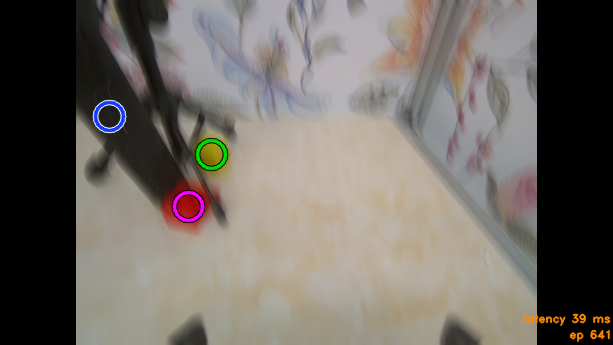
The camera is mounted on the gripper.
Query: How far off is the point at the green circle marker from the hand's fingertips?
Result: approximately 9.7 inches
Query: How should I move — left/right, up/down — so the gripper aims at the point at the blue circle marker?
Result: 6.0 inches to the left, 2.4 inches up
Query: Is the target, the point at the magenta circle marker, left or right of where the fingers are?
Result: left
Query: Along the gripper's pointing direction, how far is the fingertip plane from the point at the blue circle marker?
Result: approximately 4.5 inches
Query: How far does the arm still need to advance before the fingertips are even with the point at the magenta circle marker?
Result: approximately 5.3 inches
